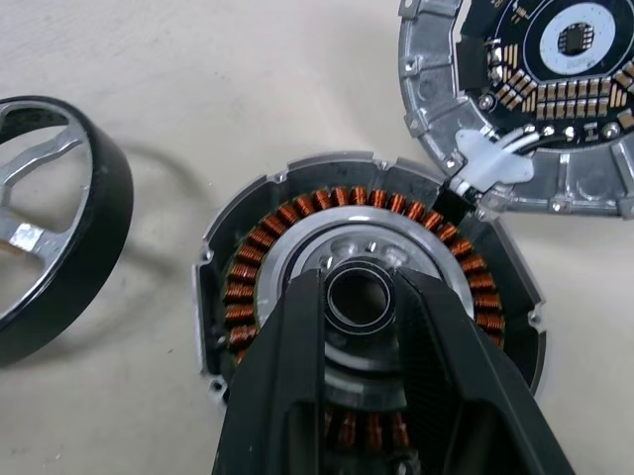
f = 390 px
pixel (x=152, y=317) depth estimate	11.9cm
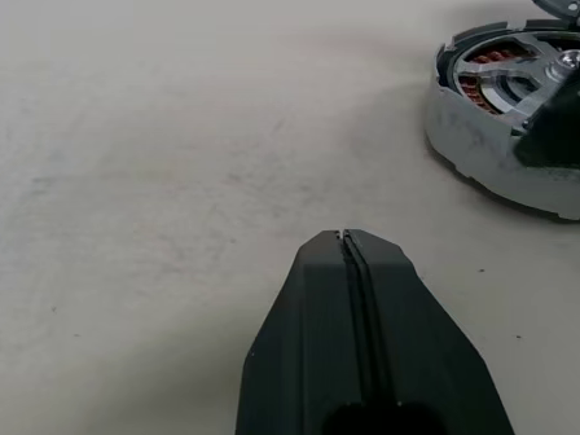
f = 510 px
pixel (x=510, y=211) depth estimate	15.3cm
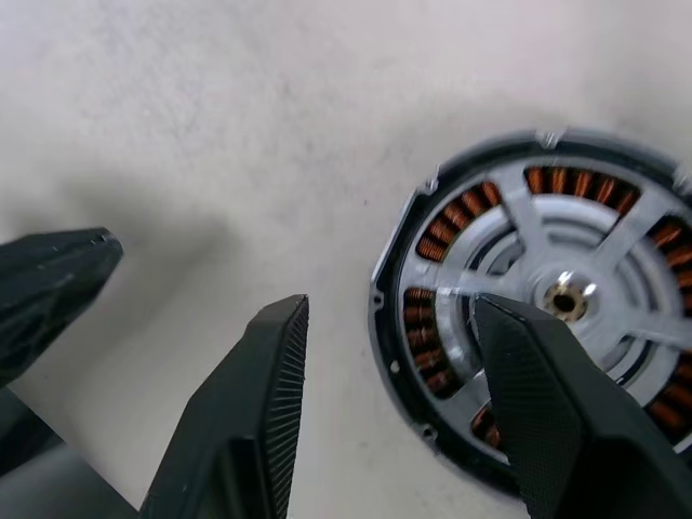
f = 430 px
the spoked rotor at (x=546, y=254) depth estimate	11.1cm
